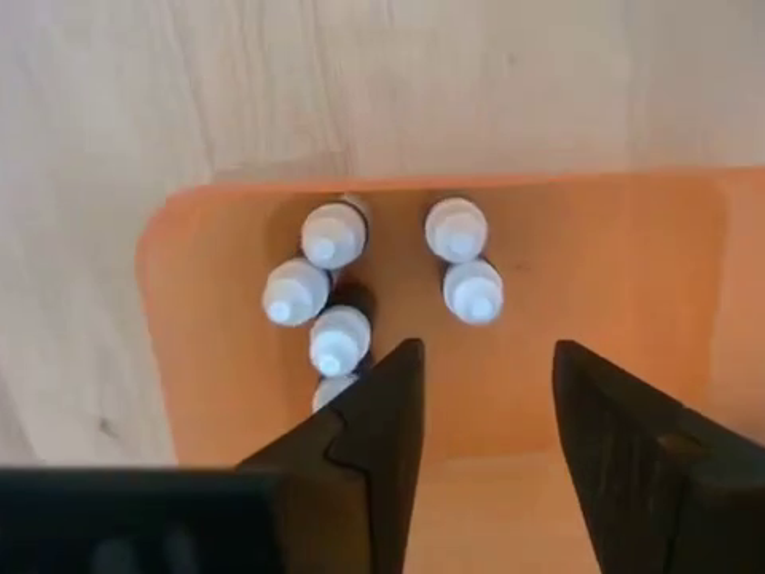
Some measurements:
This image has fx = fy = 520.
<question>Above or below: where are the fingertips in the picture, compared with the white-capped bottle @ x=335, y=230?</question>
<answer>below</answer>
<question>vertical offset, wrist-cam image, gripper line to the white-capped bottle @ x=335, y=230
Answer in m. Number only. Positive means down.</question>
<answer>-0.022</answer>
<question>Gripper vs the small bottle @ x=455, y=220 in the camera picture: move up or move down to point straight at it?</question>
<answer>up</answer>
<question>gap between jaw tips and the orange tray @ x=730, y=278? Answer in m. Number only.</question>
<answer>0.129</answer>
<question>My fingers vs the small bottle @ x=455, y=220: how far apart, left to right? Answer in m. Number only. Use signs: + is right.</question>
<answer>-0.008</answer>
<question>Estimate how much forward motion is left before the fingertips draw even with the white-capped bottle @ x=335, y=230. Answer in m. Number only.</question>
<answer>0.039</answer>
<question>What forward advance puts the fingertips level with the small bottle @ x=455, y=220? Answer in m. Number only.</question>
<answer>0.045</answer>
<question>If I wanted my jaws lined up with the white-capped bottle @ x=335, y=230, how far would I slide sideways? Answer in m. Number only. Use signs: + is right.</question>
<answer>-0.040</answer>
